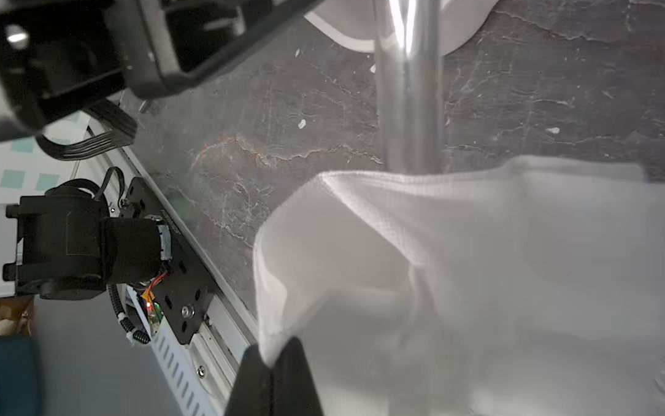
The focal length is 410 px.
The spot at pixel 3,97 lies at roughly 6 cm from the camera.
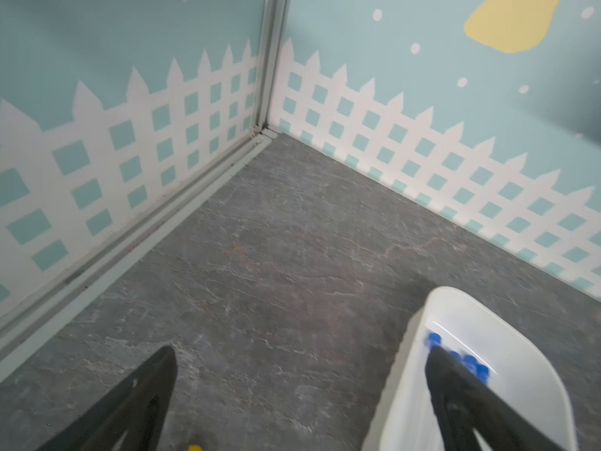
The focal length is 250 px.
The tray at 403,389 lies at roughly 23 cm from the camera.
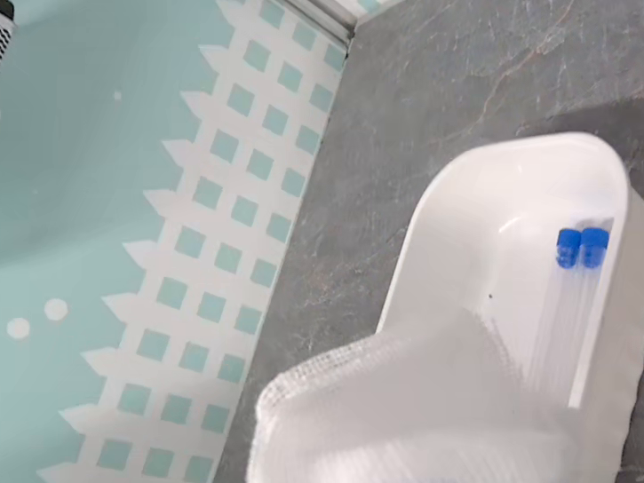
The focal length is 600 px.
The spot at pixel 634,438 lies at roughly 28 cm from the camera.
